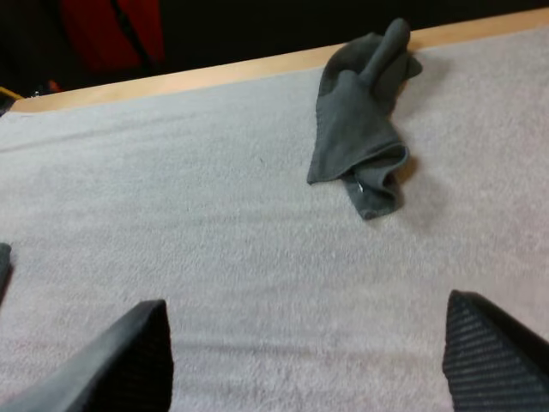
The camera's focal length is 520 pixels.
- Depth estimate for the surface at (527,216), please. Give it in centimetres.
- Around 49.7 centimeters.
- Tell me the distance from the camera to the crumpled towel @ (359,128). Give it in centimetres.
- About 59.6 centimeters from the camera.
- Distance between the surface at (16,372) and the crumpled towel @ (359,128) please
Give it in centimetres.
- Approximately 48.0 centimeters.
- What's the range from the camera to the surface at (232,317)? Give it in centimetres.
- It's 54.2 centimeters away.
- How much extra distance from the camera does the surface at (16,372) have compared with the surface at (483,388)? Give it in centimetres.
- The surface at (16,372) is farther by 50.1 centimeters.
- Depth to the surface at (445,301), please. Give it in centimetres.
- 47.1 centimeters from the camera.
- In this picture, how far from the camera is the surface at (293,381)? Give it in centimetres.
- Roughly 47.1 centimeters.
